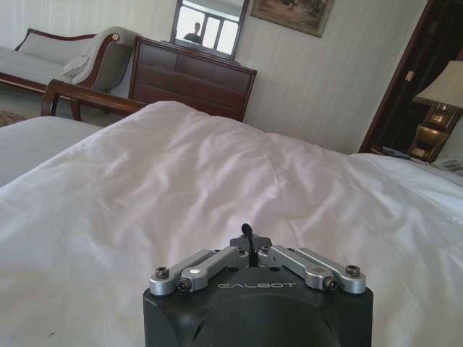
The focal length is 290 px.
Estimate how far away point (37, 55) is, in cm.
286.6
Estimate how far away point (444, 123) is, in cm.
211.5
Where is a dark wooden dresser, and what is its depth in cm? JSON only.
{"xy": [210, 83], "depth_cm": 273.4}
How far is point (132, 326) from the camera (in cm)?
28.2
